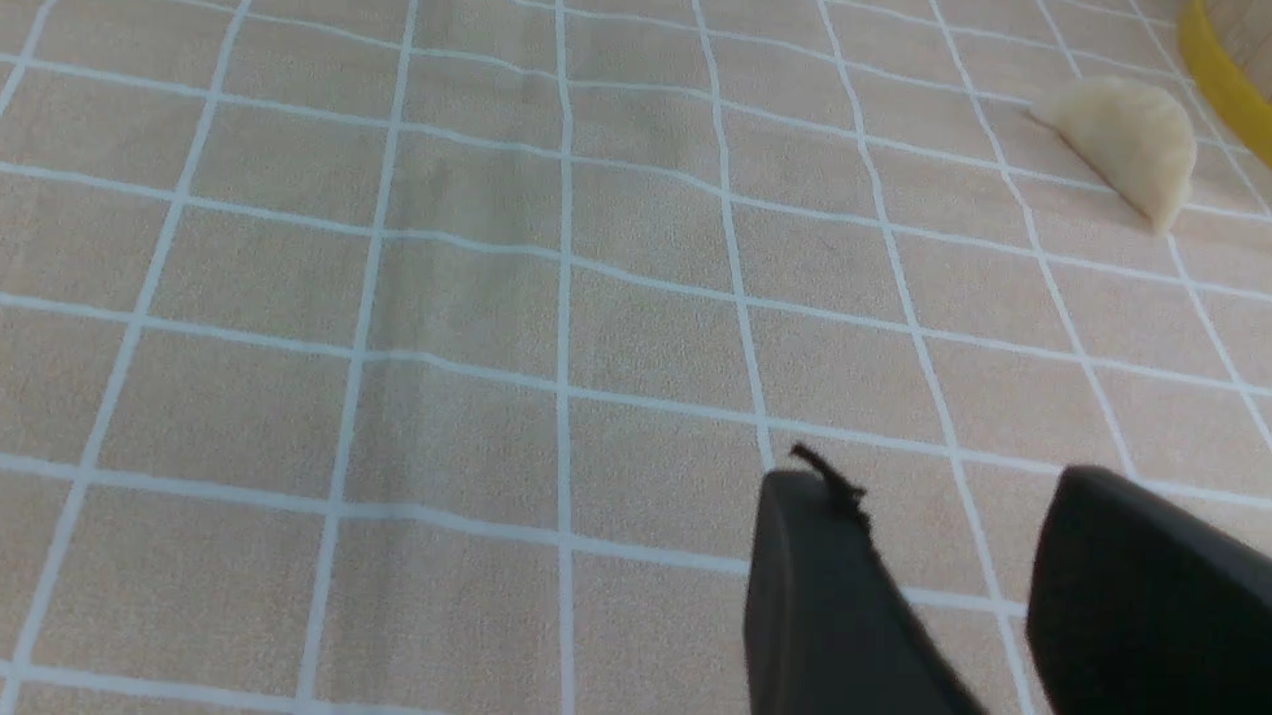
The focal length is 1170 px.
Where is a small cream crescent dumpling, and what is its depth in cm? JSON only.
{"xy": [1123, 145], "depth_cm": 38.7}
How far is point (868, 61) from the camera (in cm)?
41.5
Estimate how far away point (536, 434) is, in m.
0.26
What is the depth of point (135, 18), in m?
0.33
